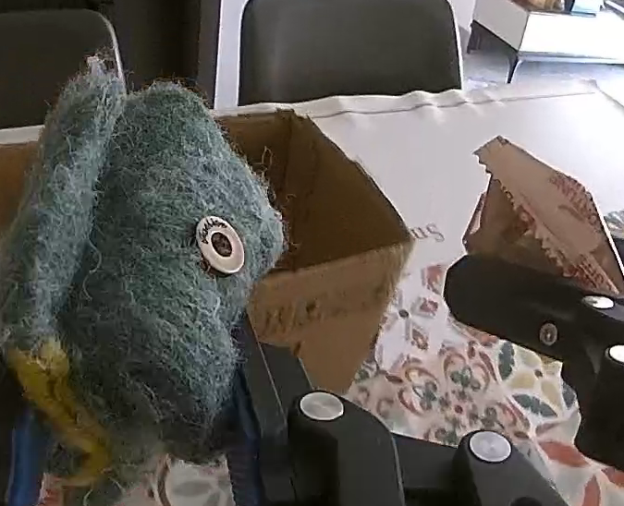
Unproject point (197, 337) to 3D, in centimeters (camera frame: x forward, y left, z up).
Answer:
(8.5, 1.7, -1.3)

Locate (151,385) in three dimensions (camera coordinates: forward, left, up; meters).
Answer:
(0.081, 0.023, -0.020)

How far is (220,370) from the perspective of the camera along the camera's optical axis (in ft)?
0.291

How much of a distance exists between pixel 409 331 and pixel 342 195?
158mm

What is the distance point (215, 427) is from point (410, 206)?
0.525 metres

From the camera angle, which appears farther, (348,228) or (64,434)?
(348,228)

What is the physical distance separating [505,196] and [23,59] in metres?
0.585

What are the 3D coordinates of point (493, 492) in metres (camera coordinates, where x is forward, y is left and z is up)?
(0.072, -0.027, -0.033)

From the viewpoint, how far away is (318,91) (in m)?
0.755

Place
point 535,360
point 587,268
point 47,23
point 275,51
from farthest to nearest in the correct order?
point 275,51 → point 47,23 → point 535,360 → point 587,268

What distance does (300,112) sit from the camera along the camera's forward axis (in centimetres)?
69.4

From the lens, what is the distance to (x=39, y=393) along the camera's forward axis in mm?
77

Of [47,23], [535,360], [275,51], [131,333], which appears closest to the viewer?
[131,333]

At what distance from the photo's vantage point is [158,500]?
0.328m

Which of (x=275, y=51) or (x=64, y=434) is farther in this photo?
(x=275, y=51)

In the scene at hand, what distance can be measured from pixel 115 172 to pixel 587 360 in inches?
3.96

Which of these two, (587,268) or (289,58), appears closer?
(587,268)

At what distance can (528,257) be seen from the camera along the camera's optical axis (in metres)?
0.137

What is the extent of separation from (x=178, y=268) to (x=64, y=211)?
0.020m

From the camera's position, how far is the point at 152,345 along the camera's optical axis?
3.13 inches

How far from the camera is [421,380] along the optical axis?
0.439 meters

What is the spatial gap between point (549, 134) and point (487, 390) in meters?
0.474

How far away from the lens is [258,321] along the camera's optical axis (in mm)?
285
